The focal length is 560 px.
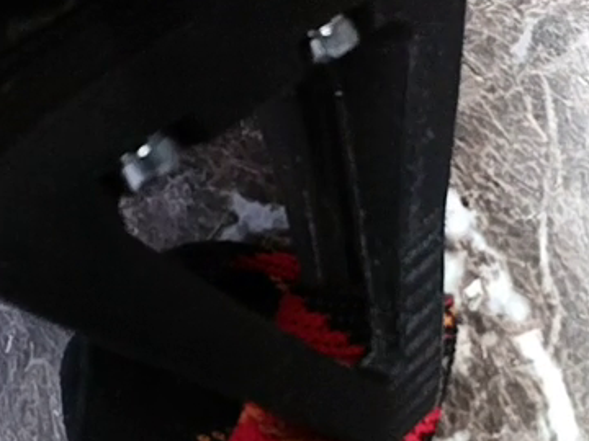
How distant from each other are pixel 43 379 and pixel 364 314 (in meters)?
0.102

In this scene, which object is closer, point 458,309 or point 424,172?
point 424,172

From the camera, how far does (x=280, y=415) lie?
0.069 metres

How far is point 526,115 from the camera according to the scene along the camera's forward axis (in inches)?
4.15

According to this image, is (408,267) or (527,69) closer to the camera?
(408,267)

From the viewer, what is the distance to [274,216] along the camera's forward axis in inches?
4.76

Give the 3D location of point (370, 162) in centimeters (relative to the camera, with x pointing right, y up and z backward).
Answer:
(0.9, 0.7, -6.7)

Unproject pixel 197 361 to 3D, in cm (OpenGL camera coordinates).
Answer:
(-1.0, -1.5, -5.8)

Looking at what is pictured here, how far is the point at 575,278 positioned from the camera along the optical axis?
0.098 m

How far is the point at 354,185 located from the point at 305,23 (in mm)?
26

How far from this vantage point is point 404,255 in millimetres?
73

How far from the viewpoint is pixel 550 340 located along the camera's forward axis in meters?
0.098

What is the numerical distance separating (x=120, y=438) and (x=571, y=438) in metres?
0.092

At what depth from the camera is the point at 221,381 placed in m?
0.061

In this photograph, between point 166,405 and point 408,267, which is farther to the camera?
point 166,405

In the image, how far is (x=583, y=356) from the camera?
9.5 cm

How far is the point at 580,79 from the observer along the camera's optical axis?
0.102 metres

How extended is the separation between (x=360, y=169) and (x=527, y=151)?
0.053 metres

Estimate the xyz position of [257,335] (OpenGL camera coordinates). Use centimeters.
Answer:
(-0.4, -1.3, -6.2)

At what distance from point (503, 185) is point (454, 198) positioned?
10 millimetres
